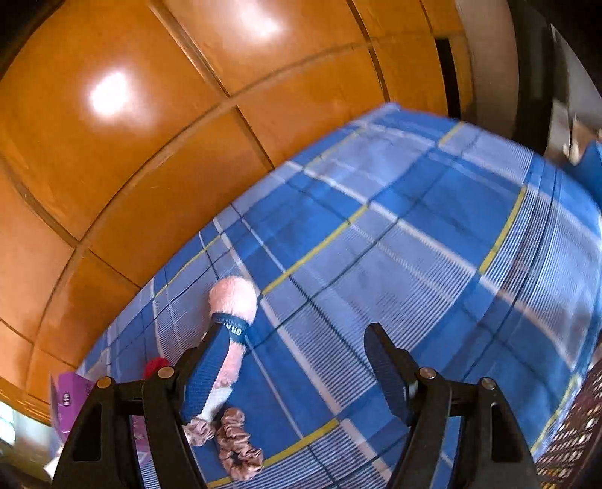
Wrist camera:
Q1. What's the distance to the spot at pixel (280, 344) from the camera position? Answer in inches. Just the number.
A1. 8.2

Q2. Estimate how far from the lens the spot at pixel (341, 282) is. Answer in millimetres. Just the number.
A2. 220

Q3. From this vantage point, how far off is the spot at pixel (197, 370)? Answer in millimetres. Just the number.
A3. 74

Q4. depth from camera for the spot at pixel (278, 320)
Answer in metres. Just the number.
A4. 0.223

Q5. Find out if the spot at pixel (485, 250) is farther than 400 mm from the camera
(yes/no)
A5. No.

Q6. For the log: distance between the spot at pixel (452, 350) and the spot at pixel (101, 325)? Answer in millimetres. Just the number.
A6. 629

